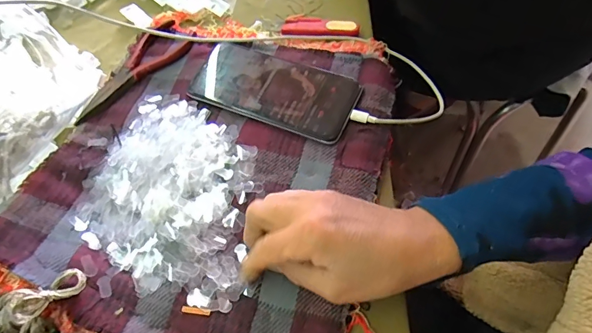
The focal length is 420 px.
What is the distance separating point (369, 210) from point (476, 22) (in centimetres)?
45.9

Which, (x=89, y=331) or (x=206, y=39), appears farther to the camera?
(x=206, y=39)

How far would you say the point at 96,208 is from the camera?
1.160 ft

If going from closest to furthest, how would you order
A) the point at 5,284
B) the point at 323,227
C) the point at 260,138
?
the point at 323,227, the point at 5,284, the point at 260,138

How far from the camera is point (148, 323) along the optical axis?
0.305 m

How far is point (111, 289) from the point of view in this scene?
31.4 cm

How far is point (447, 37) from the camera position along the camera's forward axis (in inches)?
24.56

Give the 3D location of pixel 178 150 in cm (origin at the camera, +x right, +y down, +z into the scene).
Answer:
(-10.5, -1.4, 37.2)

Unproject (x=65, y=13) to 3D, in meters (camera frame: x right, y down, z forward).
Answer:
(-0.299, -0.198, 0.539)

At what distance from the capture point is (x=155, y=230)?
339mm

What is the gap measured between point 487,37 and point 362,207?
464 mm

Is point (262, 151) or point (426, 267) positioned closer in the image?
point (426, 267)

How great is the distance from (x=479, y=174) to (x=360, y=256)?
111.3 centimetres

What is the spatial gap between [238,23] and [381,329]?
0.356 meters

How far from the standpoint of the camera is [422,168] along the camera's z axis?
3.909ft

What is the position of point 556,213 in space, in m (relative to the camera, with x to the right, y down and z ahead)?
(0.188, 0.034, 0.300)

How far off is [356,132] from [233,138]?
0.112 metres

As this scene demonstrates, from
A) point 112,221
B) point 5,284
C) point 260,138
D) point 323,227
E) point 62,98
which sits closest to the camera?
point 323,227

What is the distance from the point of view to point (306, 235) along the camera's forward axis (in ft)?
0.854

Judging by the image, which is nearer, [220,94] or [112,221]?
[112,221]

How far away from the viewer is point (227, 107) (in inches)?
15.76

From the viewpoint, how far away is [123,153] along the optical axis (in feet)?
1.222

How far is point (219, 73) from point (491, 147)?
106.6cm
